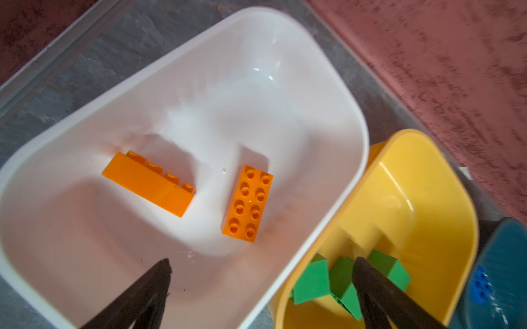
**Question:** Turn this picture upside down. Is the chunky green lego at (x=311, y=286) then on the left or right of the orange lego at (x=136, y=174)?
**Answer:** Left.

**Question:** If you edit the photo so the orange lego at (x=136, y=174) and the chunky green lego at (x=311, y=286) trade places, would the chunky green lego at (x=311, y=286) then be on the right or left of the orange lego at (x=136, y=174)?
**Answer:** Left.

